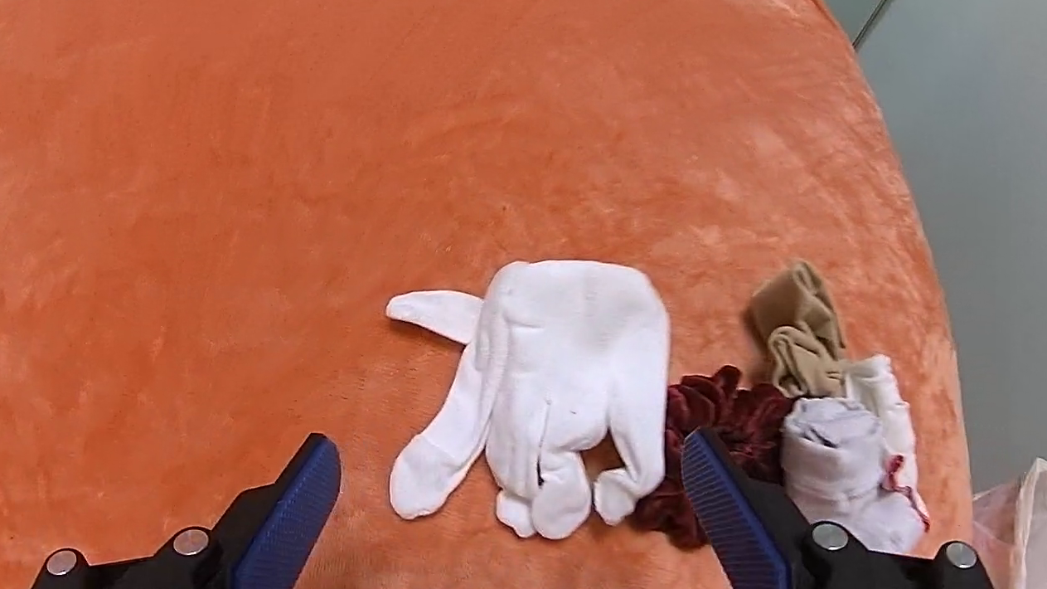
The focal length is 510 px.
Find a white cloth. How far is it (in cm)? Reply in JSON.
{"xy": [568, 344], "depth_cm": 18.3}
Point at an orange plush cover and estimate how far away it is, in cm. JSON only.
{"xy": [282, 60], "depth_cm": 25.0}
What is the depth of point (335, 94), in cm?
24.6
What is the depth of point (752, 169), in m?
0.31
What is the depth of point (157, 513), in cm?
14.0
